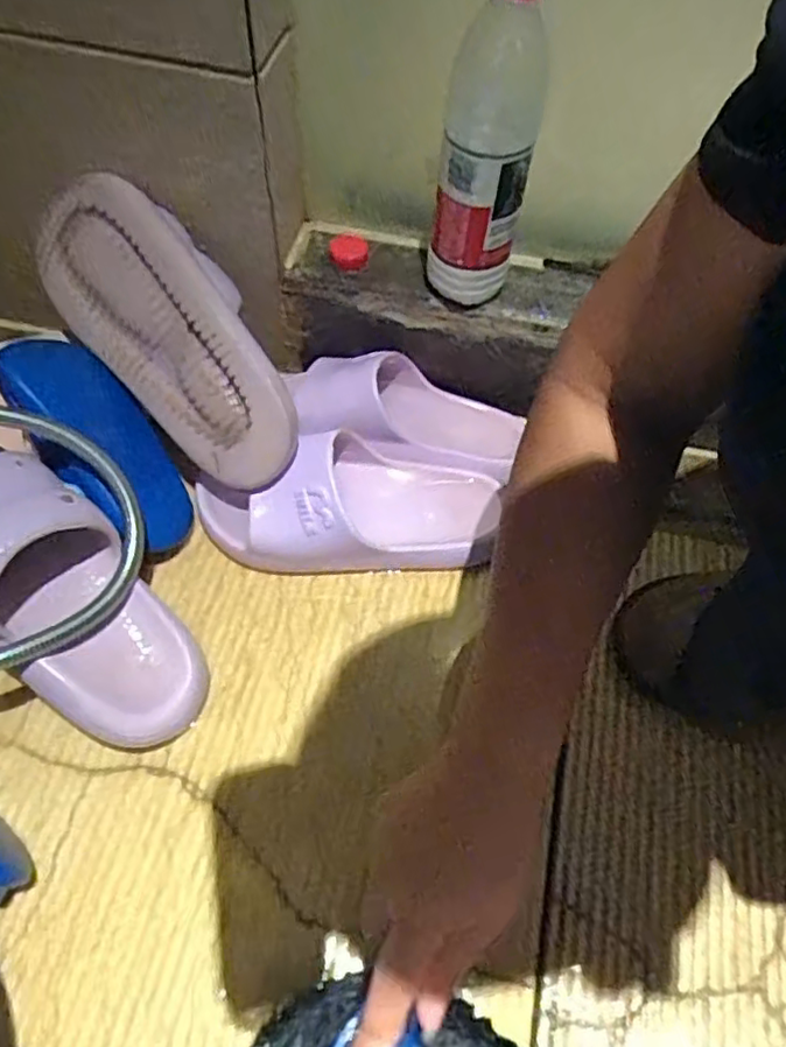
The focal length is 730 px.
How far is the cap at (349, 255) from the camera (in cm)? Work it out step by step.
Edge pixels: (328, 252), (369, 252)
Actual size parallel to the image plane ≈ 3.4 cm
Size in pixels = 369 − 328 = 41 px
Distance = focal length × actual size / size in pixels = 730 × 3.4 / 41 = 60.5 cm
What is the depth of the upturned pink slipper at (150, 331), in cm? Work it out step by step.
Edge pixels: (54, 198), (293, 458)
Actual size parallel to the image plane ≈ 26.9 cm
Size in pixels = √((293 − 54)² + (458 − 198)²) = 353 px
Distance = focal length × actual size / size in pixels = 730 × 26.9 / 353 = 55.6 cm
